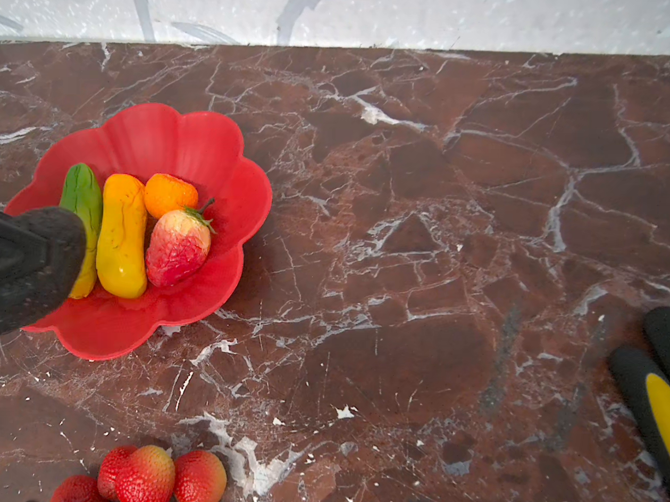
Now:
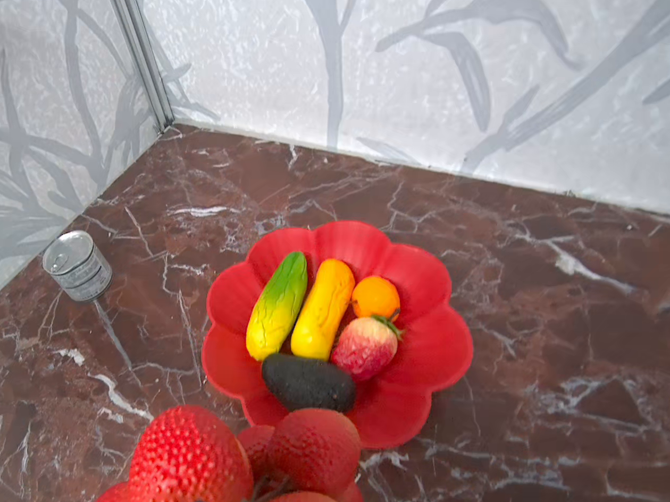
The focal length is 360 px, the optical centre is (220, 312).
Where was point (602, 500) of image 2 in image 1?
[404, 327]
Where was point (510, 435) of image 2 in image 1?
[327, 292]
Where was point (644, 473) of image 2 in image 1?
[436, 292]
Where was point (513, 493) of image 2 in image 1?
[331, 345]
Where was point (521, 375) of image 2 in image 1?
[334, 232]
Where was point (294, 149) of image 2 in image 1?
[107, 46]
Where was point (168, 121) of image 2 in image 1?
out of view
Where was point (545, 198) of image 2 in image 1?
[351, 54]
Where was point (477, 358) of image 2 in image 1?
[295, 226]
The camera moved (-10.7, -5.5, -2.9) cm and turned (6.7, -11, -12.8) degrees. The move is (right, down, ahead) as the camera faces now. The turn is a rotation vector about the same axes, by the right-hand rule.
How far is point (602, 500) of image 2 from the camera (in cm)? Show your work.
In image 1: (404, 327)
Lens distortion: small, but non-square pixels can throw off triangulation
Depth by eye ≈ 27.7 cm
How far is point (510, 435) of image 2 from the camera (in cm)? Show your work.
In image 1: (327, 292)
Lens distortion: small, but non-square pixels can throw off triangulation
Depth by eye ≈ 31.3 cm
